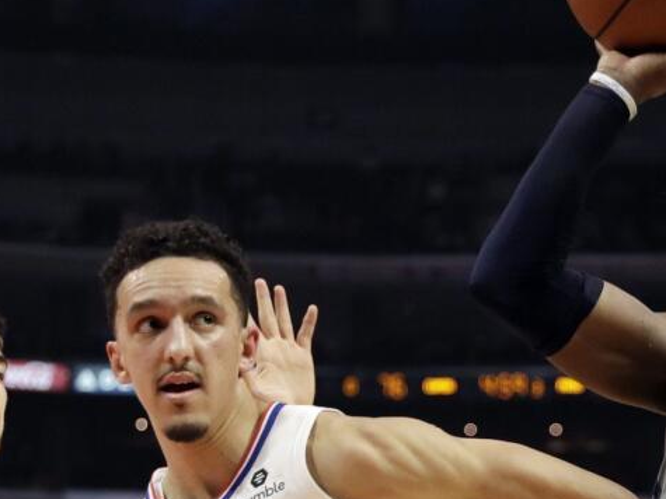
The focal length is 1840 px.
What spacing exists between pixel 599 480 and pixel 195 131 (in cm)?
3359

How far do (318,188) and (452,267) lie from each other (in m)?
3.80

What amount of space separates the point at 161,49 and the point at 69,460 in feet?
27.1

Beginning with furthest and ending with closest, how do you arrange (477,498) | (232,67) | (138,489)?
(232,67) > (138,489) > (477,498)

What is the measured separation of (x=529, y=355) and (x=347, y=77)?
749 centimetres

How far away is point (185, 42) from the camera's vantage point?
118 ft

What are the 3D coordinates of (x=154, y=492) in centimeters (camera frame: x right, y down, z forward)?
(-46, 62, 470)

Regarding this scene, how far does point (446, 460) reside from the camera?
418 centimetres

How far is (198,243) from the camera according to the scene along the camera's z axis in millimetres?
4696

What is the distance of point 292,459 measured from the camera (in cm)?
443

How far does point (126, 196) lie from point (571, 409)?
9.81m

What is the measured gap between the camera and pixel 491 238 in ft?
13.9

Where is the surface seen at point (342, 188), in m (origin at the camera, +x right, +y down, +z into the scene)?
(0.19, -1.19, 36.03)

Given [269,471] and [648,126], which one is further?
[648,126]

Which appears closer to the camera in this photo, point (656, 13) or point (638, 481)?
point (656, 13)

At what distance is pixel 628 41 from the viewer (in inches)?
181

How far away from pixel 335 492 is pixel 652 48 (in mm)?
1361

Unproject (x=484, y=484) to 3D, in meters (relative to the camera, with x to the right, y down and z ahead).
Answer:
(0.35, 0.54, 4.17)

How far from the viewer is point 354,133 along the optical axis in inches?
1478

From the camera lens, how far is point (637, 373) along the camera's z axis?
4363mm

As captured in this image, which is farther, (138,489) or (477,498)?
(138,489)

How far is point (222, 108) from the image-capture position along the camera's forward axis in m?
37.5

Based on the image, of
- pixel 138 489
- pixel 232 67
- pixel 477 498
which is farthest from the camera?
pixel 232 67
